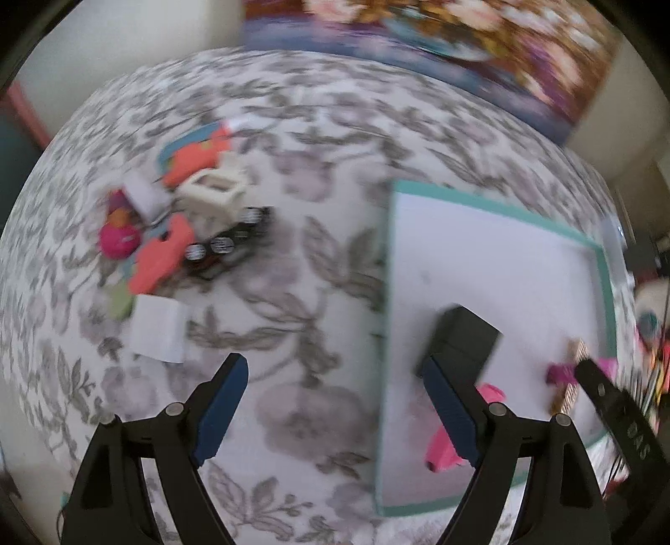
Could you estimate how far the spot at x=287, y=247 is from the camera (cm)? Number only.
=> 18.3
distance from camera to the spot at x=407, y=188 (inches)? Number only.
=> 6.8
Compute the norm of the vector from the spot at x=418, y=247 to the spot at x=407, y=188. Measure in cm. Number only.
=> 4.6
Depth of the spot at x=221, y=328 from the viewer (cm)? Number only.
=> 16.5
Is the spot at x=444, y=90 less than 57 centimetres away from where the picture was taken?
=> yes
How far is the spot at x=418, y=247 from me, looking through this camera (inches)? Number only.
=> 7.3
